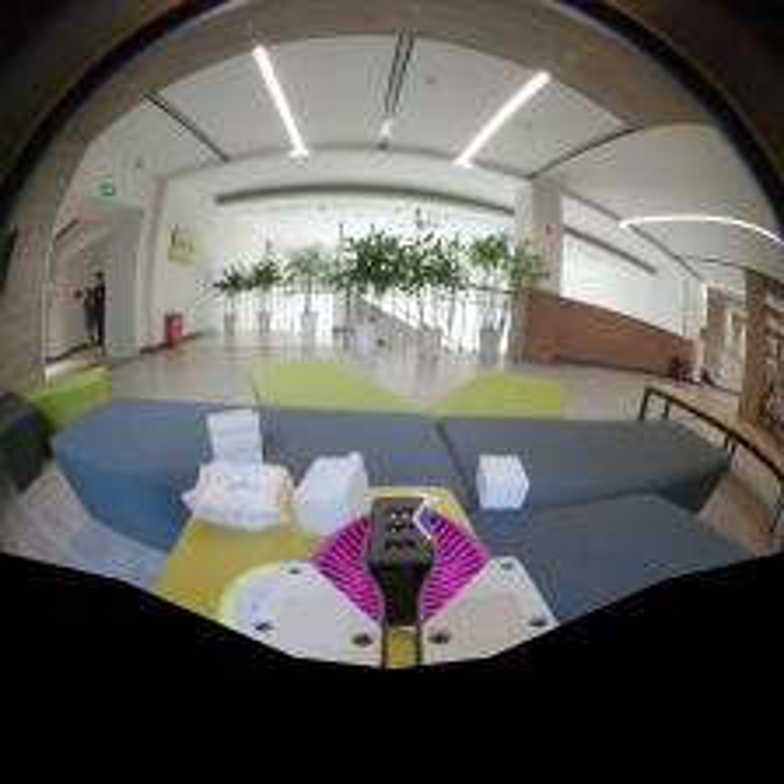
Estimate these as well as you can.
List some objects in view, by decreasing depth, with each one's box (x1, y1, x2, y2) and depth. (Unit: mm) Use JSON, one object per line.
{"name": "potted plant", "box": [284, 245, 332, 336], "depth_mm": 5590}
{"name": "potted plant", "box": [248, 259, 284, 332], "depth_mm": 5478}
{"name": "potted plant", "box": [214, 262, 248, 336], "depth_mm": 5390}
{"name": "potted plant", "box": [469, 231, 550, 360], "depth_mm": 4129}
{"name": "red box", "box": [164, 312, 182, 346], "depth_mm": 4118}
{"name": "potted plant", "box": [402, 210, 455, 357], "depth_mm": 3856}
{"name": "potted plant", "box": [420, 238, 466, 357], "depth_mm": 3845}
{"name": "potted plant", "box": [340, 228, 402, 354], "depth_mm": 3784}
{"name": "green bench", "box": [427, 371, 564, 420], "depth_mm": 1295}
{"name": "green bench", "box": [248, 360, 420, 413], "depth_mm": 1239}
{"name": "white box", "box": [206, 410, 262, 466], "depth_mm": 556}
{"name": "white box", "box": [476, 455, 528, 511], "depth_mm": 517}
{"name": "tissue pack", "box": [182, 462, 290, 532], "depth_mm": 374}
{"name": "white box", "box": [294, 452, 371, 536], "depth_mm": 356}
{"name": "wooden table", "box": [154, 486, 472, 668], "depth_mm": 287}

